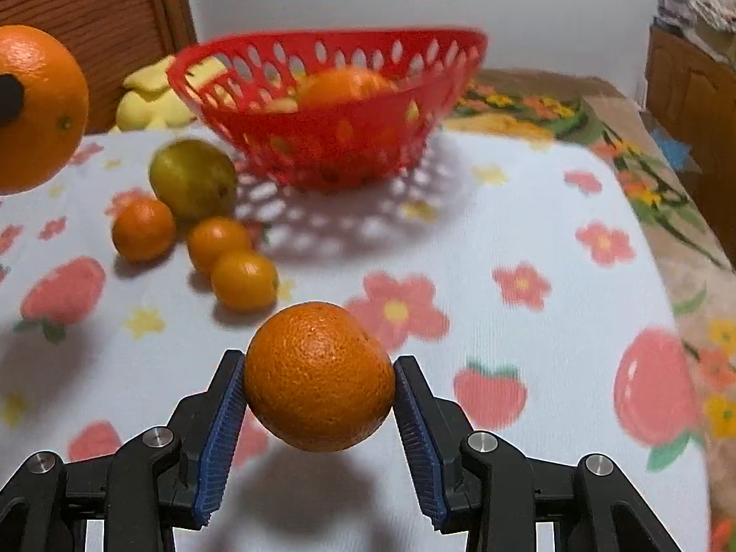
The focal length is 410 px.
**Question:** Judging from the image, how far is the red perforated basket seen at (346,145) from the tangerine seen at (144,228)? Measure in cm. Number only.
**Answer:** 13.8

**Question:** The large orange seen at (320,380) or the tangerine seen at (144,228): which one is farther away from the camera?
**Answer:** tangerine

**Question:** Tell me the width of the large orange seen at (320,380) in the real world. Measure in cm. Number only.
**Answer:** 4.4

